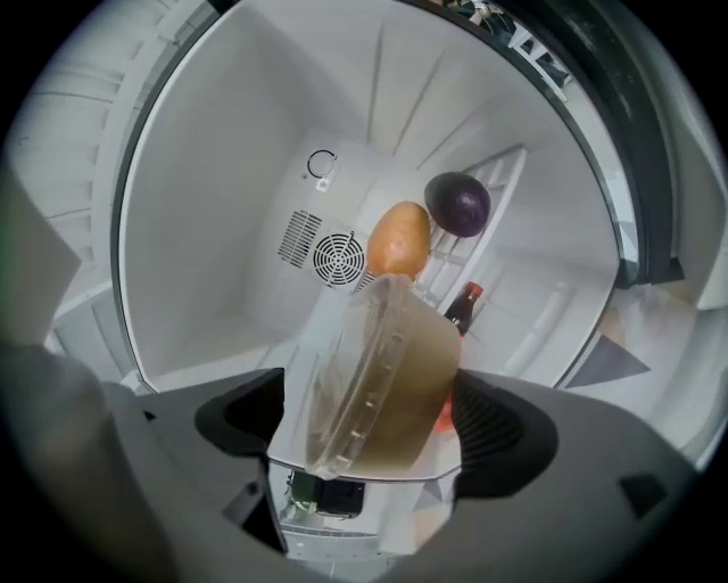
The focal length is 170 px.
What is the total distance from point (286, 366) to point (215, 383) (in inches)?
8.83

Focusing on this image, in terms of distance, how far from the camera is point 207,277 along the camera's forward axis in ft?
0.593

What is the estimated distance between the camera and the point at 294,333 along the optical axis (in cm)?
30.8

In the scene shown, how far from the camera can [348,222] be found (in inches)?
9.87

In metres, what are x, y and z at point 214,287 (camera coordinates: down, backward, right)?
(-0.002, -0.201, -0.215)

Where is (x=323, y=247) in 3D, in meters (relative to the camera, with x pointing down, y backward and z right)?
(-0.064, -0.258, -0.063)

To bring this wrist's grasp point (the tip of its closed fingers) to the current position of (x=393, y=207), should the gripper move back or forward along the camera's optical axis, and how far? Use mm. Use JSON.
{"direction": "forward", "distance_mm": 61}

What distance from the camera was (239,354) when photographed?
8.43 inches

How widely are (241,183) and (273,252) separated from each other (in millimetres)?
120

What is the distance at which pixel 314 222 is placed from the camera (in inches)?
9.88

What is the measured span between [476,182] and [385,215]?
9.4 cm

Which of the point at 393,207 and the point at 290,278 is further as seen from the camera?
the point at 290,278

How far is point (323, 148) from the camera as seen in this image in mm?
215

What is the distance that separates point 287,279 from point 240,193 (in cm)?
15.1

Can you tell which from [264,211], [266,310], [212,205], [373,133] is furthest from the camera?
[266,310]

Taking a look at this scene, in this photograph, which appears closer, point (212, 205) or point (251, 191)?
point (212, 205)

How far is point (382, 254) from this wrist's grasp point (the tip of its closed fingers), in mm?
104

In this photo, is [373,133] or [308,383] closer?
[373,133]

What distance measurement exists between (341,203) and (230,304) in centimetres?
25.4

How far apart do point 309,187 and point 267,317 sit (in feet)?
0.786

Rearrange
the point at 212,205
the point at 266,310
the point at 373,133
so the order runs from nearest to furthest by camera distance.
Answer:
1. the point at 212,205
2. the point at 373,133
3. the point at 266,310

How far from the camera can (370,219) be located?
0.249 metres

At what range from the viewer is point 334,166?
0.225 metres

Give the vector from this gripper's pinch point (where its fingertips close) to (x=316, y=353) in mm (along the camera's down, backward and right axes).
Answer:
(67, -196, -81)

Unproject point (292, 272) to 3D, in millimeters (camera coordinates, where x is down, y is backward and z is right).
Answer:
(-27, -275, -119)

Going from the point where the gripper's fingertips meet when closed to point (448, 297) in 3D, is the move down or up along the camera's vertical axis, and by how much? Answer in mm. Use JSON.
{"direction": "up", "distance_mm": 47}

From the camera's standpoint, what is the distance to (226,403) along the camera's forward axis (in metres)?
0.039
